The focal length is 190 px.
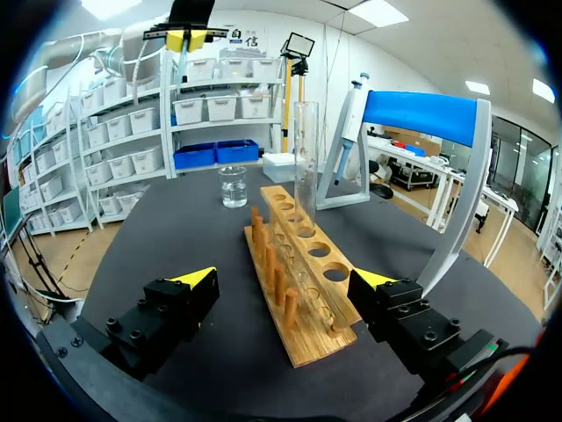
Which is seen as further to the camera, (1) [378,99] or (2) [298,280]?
(1) [378,99]

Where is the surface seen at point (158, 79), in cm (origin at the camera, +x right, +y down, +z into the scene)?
(-134.6, -133.7, 127.8)

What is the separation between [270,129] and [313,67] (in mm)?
1138

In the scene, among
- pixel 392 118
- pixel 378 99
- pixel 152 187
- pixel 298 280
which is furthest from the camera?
pixel 152 187

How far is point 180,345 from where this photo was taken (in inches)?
5.14

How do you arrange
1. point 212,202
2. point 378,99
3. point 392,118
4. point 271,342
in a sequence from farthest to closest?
point 212,202
point 378,99
point 392,118
point 271,342

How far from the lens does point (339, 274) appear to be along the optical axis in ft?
0.79

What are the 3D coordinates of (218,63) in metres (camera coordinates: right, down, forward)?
(-0.658, -1.394, 1.346)

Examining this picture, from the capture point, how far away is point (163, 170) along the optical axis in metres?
1.54

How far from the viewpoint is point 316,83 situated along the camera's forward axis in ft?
7.12

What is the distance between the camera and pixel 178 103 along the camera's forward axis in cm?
127.3

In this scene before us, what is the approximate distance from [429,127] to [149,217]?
0.57 meters

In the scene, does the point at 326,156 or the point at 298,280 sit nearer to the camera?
the point at 298,280

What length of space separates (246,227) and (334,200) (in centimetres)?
21.9

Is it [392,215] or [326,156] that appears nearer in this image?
[392,215]

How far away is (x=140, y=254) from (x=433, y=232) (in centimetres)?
59.6

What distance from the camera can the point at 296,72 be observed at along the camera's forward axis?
1684 millimetres

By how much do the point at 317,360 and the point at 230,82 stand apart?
1.89m

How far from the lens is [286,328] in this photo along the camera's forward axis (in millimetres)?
155

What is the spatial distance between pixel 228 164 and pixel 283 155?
1.23 meters

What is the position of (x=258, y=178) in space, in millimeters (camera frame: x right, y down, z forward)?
(-86, -86, 600)

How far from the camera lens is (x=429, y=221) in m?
1.40

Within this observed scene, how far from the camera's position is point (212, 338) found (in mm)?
149
